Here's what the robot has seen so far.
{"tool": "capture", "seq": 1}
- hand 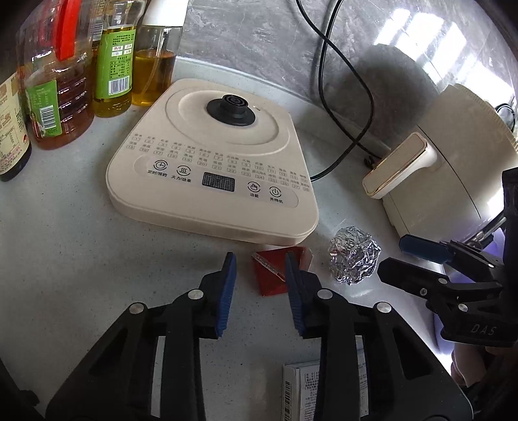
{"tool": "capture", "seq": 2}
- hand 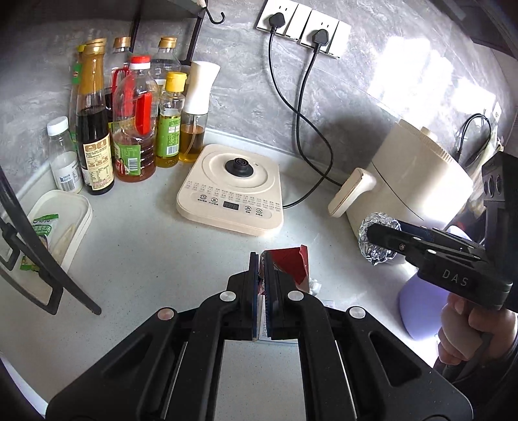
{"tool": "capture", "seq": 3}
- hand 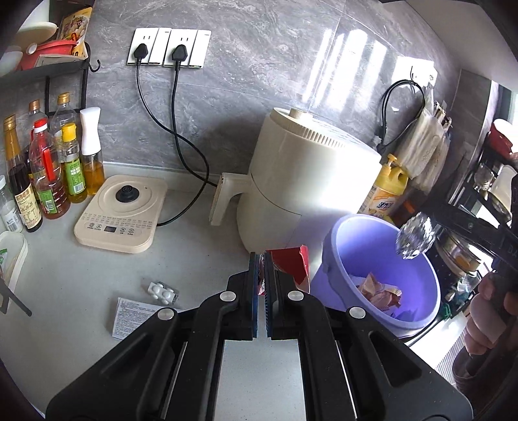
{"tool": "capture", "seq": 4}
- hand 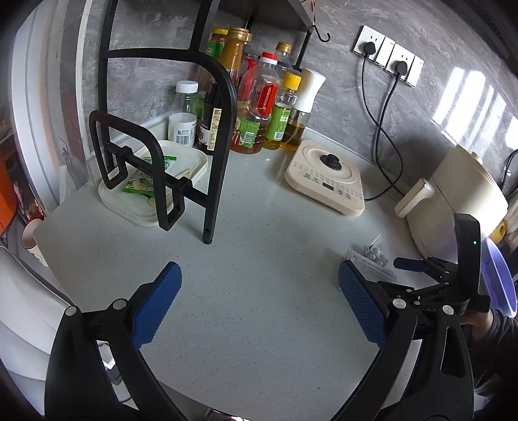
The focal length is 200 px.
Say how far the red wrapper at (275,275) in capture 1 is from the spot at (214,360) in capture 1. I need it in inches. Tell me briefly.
About 2.9 inches.
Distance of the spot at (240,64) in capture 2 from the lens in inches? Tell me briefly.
About 12.9 inches from the camera.
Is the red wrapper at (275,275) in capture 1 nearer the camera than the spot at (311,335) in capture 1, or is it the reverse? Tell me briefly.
It's the spot at (311,335) in capture 1.
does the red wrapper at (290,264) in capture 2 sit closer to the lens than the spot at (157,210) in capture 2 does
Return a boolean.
true
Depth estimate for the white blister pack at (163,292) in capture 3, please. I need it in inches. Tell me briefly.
Approximately 9.5 inches.
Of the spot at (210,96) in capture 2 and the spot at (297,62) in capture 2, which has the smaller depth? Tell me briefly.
The spot at (297,62) in capture 2 sits closer.
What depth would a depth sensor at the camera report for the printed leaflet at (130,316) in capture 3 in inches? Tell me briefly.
Looks like 7.6 inches.
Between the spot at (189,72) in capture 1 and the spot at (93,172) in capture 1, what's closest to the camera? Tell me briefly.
The spot at (93,172) in capture 1, I think.
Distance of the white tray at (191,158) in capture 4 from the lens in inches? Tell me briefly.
Close to 12.6 inches.
